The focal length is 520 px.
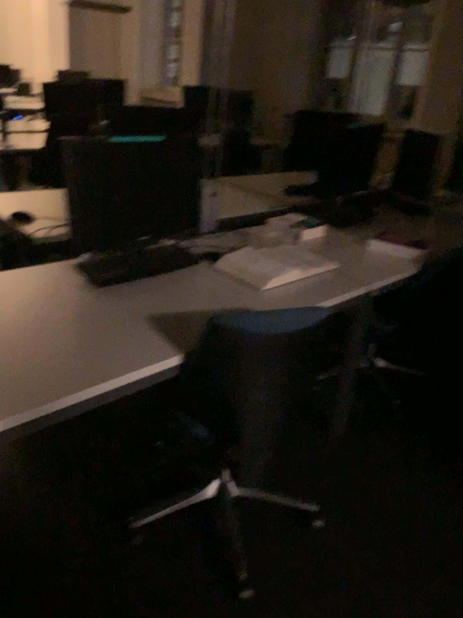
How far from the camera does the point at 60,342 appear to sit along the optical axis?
1.32 m

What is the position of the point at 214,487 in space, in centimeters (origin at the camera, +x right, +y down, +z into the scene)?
(-6, 65, 180)

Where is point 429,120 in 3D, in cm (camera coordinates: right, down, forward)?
(110, -101, 287)

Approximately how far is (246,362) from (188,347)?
0.16 m

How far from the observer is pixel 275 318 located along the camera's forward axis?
1.28 metres

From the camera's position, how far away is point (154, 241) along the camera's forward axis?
190 cm

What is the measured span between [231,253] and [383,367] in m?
1.22

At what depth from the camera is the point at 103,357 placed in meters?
1.28

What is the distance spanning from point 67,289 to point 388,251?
1.31 metres

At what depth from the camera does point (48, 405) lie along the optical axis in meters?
1.11

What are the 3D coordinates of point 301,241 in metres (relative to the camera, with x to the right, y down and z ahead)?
(0.30, -0.25, 2.15)

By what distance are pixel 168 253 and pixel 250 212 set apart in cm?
59

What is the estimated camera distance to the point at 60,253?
7.24ft

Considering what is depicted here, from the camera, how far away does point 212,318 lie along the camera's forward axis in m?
1.36

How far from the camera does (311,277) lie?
182 cm

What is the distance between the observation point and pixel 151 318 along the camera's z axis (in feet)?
4.85
